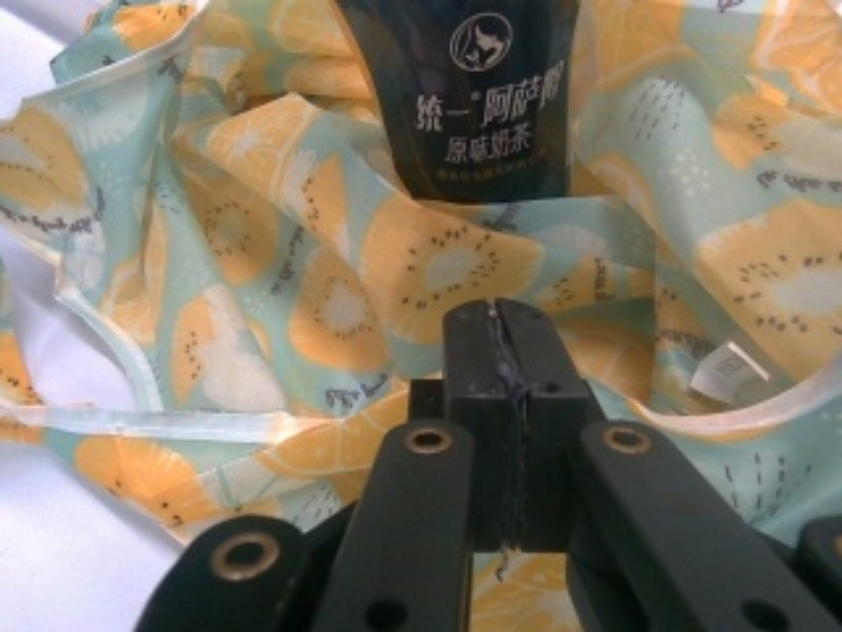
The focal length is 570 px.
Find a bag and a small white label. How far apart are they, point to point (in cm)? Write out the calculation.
Bag: at (756, 269), depth ≈ 12.2 cm
Small white label: at (724, 369), depth ≈ 12.9 cm
Offset in the image plane ≈ 2.2 cm
Depth offset = 12.9 - 12.2 = 0.7 cm
Total distance = sqrt(offset in the image plane^2 + depth offset^2) = sqrt(2.2^2 + 0.7^2) = 2.3 cm
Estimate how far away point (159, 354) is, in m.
0.18
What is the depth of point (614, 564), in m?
0.07
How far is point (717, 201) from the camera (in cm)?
13.0
